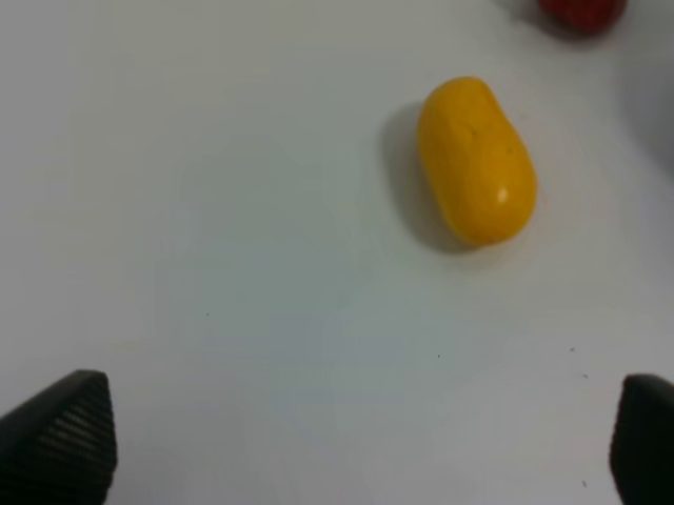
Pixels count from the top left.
1. From the tips of the fingers, how far forward along the approach axis is the mango @ (476, 160) (cm)?
24.9cm
2. Sideways, where's the mango @ (476, 160) compared to the fingertips (cm)?
right: 7.3cm
